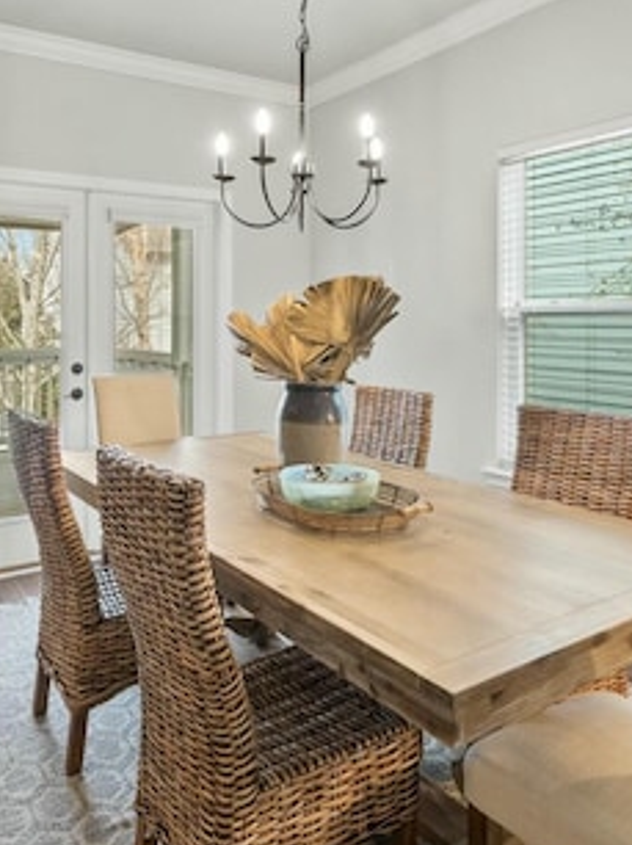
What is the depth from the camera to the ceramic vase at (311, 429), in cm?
210.2
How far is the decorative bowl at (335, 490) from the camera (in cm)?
193.2
